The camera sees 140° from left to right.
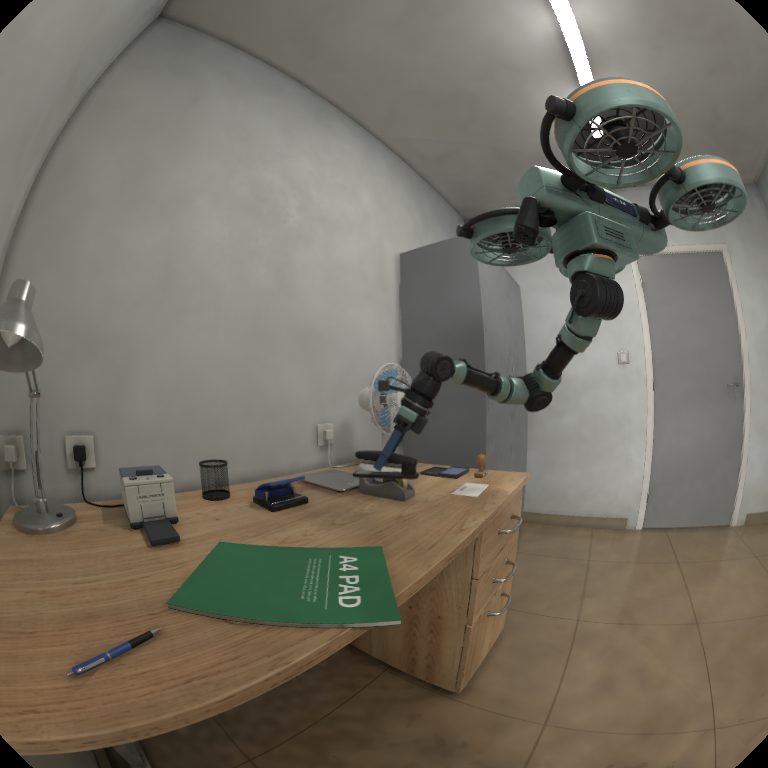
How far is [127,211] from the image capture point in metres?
0.591

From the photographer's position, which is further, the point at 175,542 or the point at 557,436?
the point at 557,436

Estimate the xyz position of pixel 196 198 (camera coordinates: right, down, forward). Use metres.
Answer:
(-0.608, -0.602, 0.766)

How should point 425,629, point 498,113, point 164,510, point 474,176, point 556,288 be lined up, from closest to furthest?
point 164,510, point 425,629, point 498,113, point 474,176, point 556,288

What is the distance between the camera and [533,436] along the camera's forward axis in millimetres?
2151

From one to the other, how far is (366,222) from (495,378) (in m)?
1.143

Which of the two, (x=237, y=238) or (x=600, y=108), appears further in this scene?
(x=237, y=238)

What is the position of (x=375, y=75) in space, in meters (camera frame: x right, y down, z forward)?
(-0.043, -1.555, 1.035)

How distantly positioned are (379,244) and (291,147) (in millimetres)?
675

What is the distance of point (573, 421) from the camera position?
196.6 centimetres

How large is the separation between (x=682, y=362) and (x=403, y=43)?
2.506m

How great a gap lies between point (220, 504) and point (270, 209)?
39.92 inches

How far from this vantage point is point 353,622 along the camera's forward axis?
0.945ft

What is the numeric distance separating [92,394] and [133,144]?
2.558 feet

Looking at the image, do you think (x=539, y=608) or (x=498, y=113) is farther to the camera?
(x=498, y=113)

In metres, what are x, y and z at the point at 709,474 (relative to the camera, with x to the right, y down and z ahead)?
(2.267, 0.630, 1.267)

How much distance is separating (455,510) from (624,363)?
1.881m

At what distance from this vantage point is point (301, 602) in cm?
32.2

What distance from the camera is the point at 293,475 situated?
1.037m

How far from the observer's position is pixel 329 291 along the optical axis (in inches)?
48.96

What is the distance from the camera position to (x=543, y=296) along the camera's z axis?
2118 millimetres

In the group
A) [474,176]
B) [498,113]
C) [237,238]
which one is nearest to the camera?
[237,238]

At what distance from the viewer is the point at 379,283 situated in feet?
4.954
